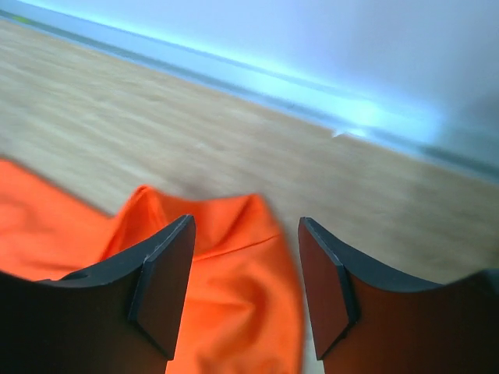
Left/right offset of the cloth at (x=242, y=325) with respect to the end effector (millimetres)?

left: 4 millimeters

